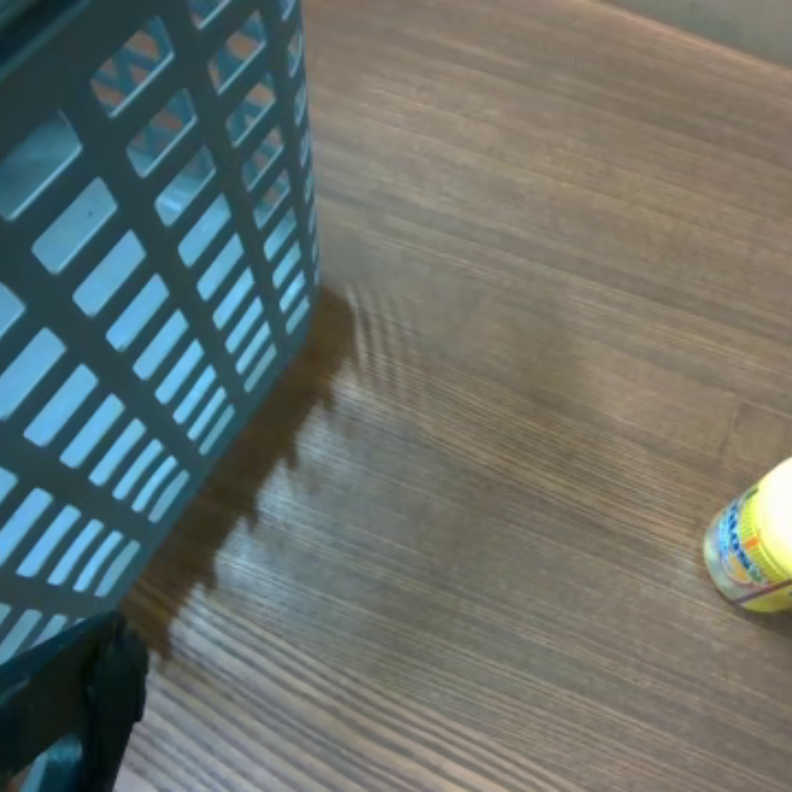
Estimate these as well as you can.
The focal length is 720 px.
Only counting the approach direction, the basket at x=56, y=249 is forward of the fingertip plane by 10.7 cm.
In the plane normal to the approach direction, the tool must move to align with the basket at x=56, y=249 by 11.2 cm left and 2.7 cm up.
